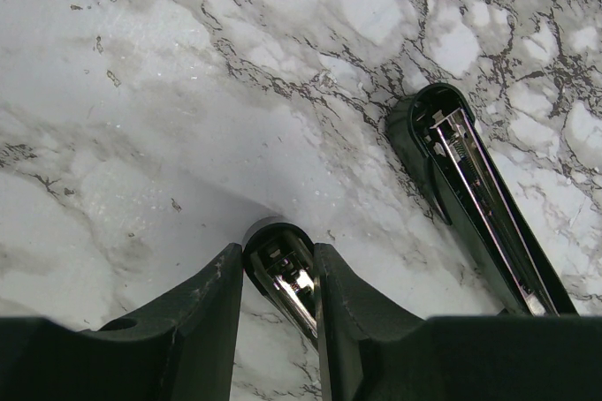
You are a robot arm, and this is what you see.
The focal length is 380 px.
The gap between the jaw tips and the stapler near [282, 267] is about 1cm.
